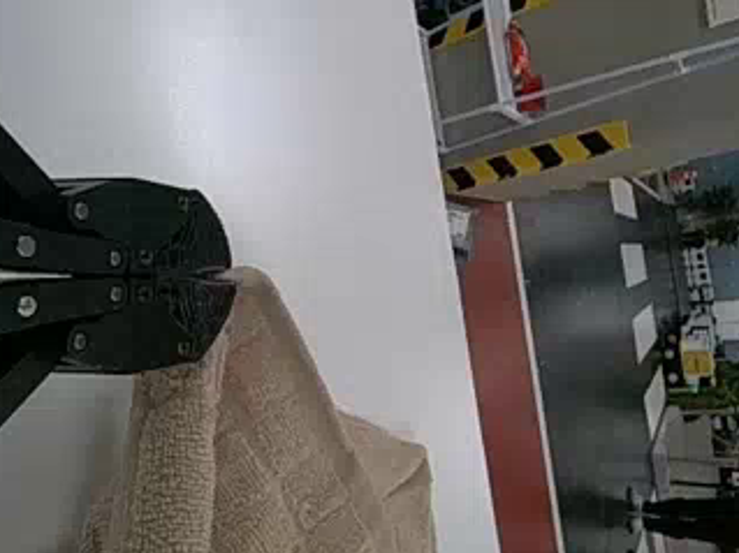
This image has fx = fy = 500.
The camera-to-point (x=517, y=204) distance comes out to 3.1 m.
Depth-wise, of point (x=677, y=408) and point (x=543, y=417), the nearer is point (x=543, y=417).
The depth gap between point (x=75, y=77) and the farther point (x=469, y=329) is 2.1 m.
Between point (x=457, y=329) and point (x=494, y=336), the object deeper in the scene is point (x=494, y=336).
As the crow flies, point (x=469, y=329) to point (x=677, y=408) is 6.6 m.
